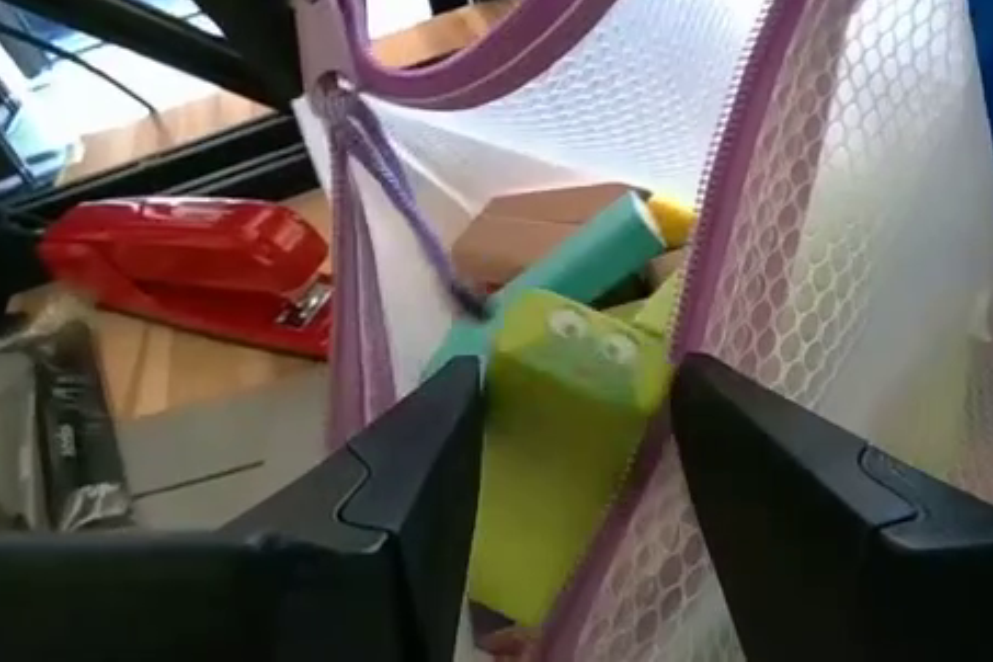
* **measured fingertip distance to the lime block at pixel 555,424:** 0.009 metres
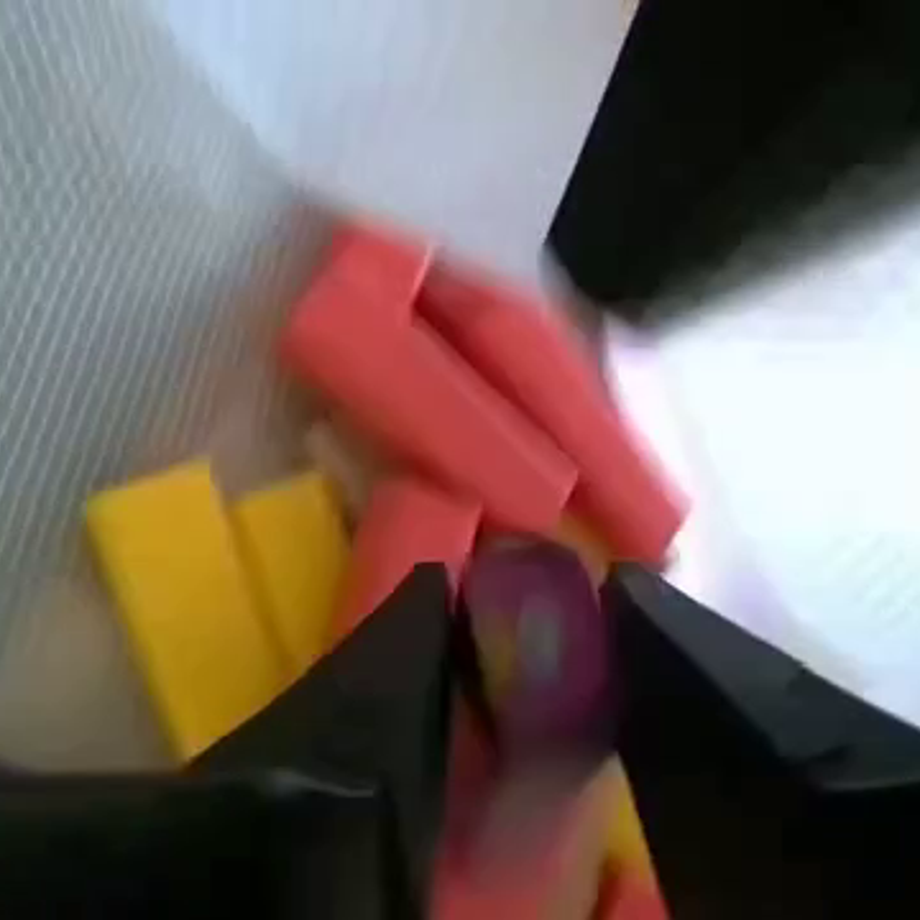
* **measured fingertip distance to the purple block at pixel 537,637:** 0.018 metres
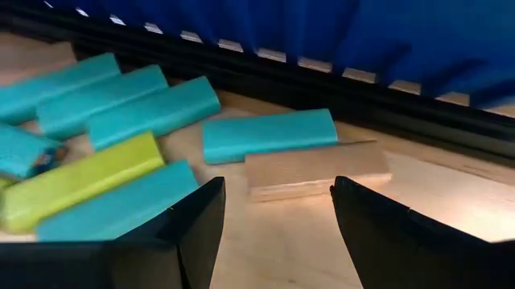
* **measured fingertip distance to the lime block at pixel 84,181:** 0.098 metres
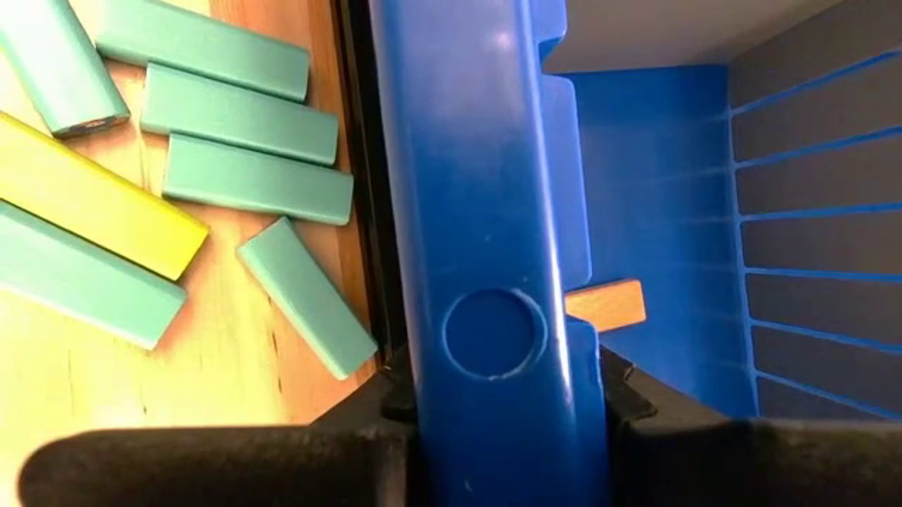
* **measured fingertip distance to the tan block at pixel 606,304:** 0.159 metres
